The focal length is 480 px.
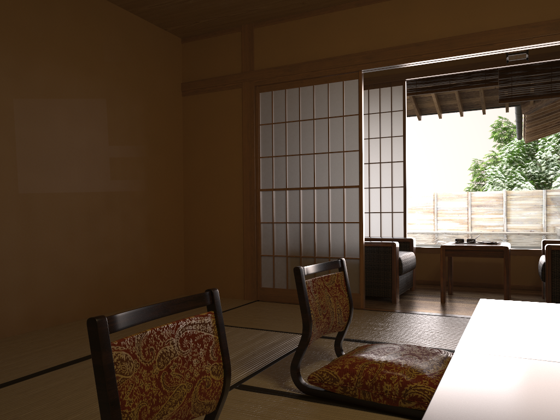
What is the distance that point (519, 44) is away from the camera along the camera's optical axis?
341cm

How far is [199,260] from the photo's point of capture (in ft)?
15.3

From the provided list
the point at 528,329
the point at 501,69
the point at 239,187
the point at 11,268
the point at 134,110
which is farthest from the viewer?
the point at 501,69

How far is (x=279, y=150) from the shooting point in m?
8.20

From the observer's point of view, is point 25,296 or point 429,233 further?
point 429,233

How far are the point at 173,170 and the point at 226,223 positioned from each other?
28.6 inches

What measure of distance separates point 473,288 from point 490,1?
2765mm

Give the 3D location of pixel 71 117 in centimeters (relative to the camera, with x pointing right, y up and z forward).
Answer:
(-153, 75, 357)

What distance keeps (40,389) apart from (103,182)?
2.00m

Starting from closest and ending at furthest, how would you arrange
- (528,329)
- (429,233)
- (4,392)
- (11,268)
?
(528,329) < (4,392) < (11,268) < (429,233)

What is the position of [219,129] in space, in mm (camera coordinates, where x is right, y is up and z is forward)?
(-566, 847, 4543)

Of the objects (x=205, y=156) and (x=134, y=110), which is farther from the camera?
(x=205, y=156)

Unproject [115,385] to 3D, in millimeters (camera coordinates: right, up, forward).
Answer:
(-364, -367, 1070)

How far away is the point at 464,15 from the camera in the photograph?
3.57 m

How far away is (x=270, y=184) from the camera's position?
828 centimetres

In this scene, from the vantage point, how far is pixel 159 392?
1.23 m

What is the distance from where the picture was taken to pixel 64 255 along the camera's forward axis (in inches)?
138

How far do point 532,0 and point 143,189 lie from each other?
333cm

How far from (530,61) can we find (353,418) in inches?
174

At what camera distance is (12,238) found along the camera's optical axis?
3.15m

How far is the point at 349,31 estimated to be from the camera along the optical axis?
13.0 feet

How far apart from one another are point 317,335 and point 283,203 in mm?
5837

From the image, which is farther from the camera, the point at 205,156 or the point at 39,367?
the point at 205,156
